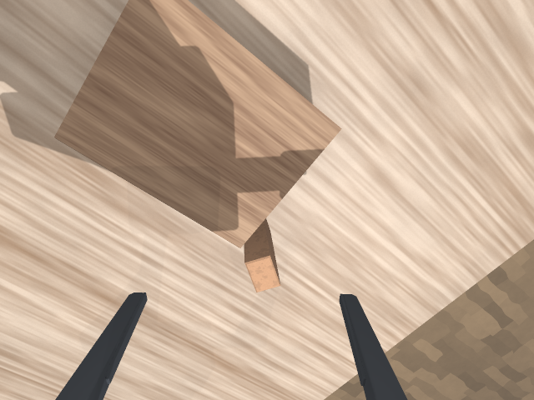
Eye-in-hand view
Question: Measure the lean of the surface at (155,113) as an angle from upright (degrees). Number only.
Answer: 90

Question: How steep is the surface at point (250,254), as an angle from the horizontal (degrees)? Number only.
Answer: 90

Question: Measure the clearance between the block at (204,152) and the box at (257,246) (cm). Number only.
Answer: 1.0

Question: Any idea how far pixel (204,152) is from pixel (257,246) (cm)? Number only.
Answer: 6.6

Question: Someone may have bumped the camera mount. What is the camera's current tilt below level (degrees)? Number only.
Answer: 65

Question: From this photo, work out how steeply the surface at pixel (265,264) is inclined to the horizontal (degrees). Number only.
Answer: 0

